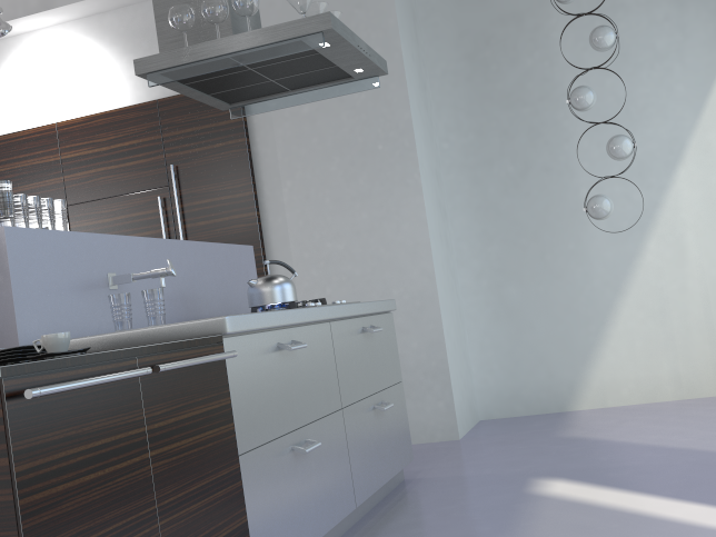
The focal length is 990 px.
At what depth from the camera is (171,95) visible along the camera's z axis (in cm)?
669

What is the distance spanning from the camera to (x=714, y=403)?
6.28 metres

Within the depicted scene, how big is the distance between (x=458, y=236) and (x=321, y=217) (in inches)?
45.0

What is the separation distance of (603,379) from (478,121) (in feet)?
6.47

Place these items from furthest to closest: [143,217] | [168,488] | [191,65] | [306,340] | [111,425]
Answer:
[143,217]
[191,65]
[306,340]
[168,488]
[111,425]

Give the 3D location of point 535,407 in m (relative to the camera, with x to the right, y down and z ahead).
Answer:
(1.22, 0.96, 6.89)

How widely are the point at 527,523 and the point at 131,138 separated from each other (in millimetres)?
4136

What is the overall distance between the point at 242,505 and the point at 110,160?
435cm

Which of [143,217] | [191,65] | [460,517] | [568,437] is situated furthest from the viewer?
[143,217]

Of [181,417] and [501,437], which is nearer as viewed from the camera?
[181,417]

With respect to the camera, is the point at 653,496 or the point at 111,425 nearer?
the point at 111,425

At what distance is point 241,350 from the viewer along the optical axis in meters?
3.05

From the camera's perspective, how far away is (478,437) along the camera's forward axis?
20.2 ft

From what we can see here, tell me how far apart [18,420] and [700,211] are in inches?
220

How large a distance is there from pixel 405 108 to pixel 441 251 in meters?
0.98

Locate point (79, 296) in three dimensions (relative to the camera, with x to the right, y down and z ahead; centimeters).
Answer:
(-100, 10, 349)

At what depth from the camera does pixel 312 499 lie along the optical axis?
3.46 m

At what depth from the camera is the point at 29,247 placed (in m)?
3.24

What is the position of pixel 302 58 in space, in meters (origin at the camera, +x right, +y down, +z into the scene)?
(-0.25, -0.95, 4.47)

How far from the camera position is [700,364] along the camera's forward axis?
6.61m

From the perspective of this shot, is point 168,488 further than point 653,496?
No

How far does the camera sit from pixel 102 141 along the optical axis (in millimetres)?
6760

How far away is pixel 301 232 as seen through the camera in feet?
21.1
